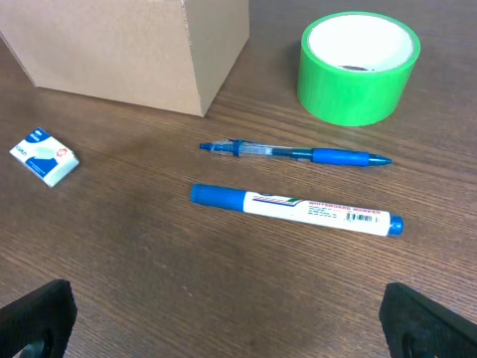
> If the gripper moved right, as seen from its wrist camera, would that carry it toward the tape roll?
yes
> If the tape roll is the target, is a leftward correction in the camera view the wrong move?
yes
